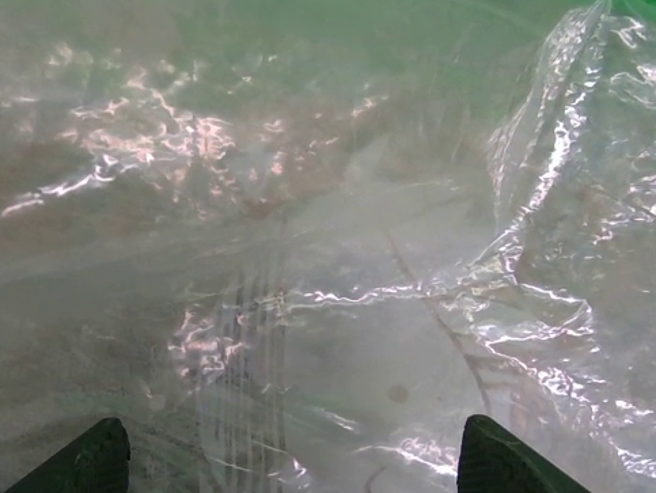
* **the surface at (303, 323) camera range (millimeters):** 111
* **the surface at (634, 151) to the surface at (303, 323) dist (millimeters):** 113
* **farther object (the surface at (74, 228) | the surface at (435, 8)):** surface at (435, 8)
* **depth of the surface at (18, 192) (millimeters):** 90
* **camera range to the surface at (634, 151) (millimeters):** 159
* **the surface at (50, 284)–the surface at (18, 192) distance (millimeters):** 17
